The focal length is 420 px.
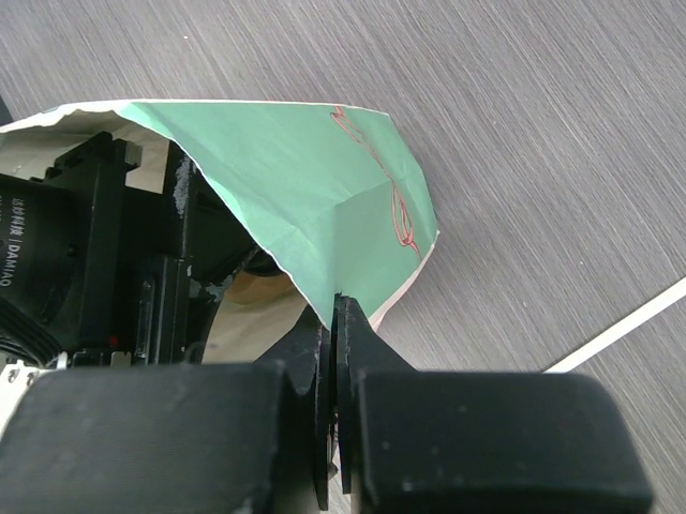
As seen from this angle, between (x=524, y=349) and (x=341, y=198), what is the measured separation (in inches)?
11.95

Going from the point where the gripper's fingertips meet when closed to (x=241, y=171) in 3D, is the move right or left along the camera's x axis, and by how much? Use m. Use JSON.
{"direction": "left", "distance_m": 0.029}

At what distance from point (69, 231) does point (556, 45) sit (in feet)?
1.414

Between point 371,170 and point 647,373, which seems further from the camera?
point 647,373

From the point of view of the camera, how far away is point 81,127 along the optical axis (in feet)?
0.519

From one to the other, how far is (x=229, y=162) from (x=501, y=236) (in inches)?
12.69

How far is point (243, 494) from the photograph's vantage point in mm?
32

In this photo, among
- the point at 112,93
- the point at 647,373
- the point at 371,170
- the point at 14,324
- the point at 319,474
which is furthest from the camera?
the point at 112,93

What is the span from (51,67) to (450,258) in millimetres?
479

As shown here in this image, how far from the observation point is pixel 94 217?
14.8 cm

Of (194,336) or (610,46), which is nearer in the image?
(194,336)

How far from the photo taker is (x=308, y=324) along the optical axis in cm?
11.1

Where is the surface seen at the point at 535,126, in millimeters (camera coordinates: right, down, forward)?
(180, -123, 394)

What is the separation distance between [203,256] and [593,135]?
37.6cm

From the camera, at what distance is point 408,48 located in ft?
1.348

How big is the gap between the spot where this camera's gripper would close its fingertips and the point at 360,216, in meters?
0.044

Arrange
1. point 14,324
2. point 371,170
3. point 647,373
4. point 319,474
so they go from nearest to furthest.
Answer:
point 319,474
point 14,324
point 371,170
point 647,373

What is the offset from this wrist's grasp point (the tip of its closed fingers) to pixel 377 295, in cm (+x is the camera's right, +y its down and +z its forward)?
(1.6, -0.2, 2.4)

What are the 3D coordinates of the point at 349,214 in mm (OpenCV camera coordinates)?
(2, -16, 165)

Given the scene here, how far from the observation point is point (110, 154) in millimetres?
156

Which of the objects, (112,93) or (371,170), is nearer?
(371,170)

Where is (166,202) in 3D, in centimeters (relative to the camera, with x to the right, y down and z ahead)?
(-6.9, -2.1, 16.3)

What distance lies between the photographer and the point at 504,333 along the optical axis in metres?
0.392

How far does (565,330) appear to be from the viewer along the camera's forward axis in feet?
1.264

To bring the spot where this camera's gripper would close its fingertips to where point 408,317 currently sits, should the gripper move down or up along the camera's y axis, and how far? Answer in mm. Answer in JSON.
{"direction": "down", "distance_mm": 41}

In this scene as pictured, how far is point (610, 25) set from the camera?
0.388 metres

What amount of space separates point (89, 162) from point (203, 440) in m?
0.158
